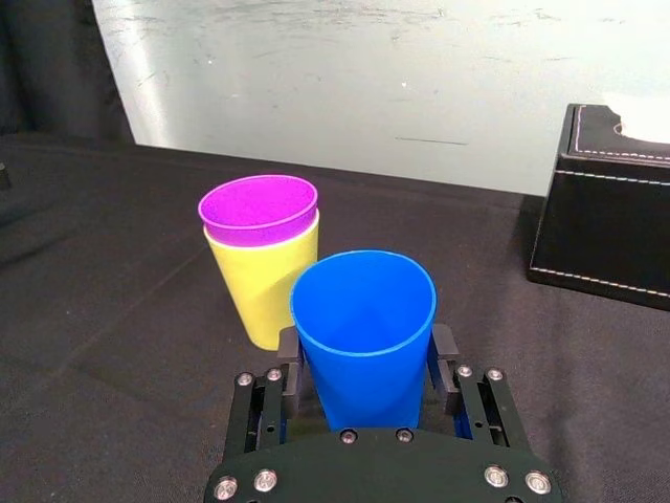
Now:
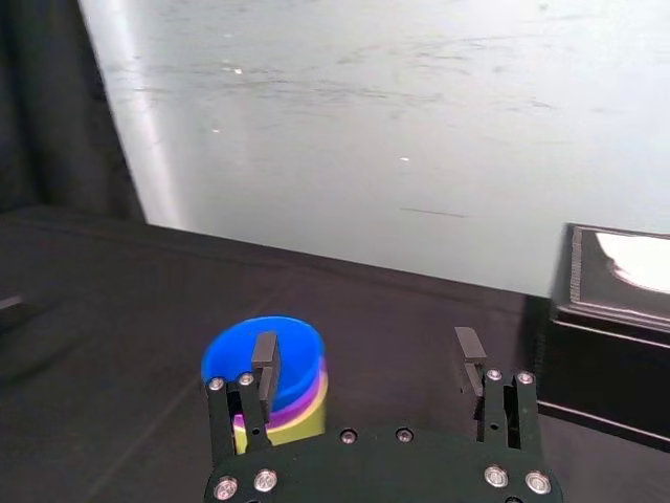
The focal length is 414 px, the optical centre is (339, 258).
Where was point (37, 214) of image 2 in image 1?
[25, 138]
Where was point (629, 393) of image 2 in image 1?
[628, 246]
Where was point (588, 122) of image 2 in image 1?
[595, 33]
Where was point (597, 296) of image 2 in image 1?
[599, 146]
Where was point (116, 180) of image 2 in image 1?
[107, 112]
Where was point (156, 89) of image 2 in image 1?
[148, 18]
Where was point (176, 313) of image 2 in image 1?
[168, 212]
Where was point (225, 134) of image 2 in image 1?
[219, 65]
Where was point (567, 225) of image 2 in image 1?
[571, 105]
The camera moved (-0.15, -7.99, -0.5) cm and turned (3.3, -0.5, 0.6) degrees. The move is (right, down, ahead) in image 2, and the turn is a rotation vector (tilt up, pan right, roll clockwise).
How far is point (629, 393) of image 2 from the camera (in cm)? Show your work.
In image 1: (628, 246)
Lens distortion: small
Without the rotation = (628, 246) rotated by (-3.3, 0.5, -0.6) degrees = (633, 267)
Disparity in y = 267 − 393 = -126 px
Pixels from centre = 267 − 258 = 9 px
Depth = (focal length × move down − pixels from centre × move ahead) / disparity = (414 × (-7.99) − 9 × (-0.5)) / (-126) = (-3307.86 − (-4.5)) / (-126) = -3303.36 / (-126) = 26.2 cm
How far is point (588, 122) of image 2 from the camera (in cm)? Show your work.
In image 1: (595, 33)
Lens distortion: small
Without the rotation = (595, 33) rotated by (-3.3, 0.5, -0.6) degrees = (590, 59)
Disparity in y = 59 − 122 = -63 px
Pixels from centre = 59 − 258 = -199 px
Depth = (focal length × move down − pixels from centre × move ahead) / disparity = (414 × (-7.99) − (-199) × (-0.5)) / (-63) = (-3307.86 − 99.5) / (-63) = -3407.36 / (-63) = 54.1 cm
